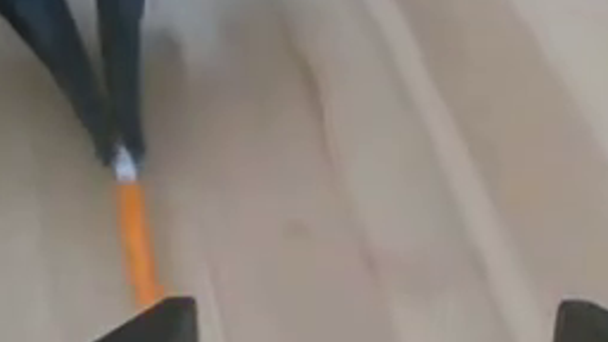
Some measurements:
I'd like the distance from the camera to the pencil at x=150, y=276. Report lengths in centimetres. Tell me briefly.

Close to 23.3cm.

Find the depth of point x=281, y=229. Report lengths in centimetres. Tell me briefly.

Looks like 24.5cm.

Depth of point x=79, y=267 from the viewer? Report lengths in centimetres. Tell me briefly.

Around 23.4cm.

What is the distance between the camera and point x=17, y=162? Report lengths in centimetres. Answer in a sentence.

The camera is 25.8cm from point x=17, y=162.

